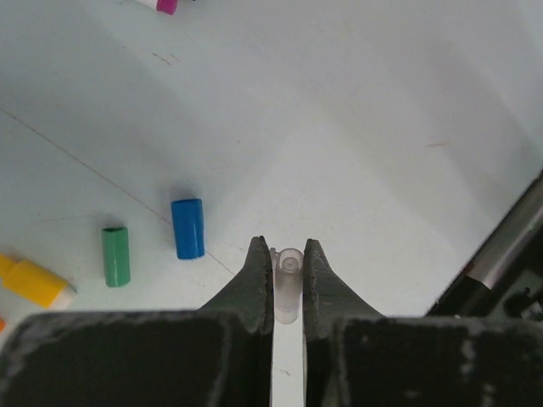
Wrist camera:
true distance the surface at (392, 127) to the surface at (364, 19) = 6.5 cm
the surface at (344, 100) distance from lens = 21.4 cm
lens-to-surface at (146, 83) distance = 19.2 cm
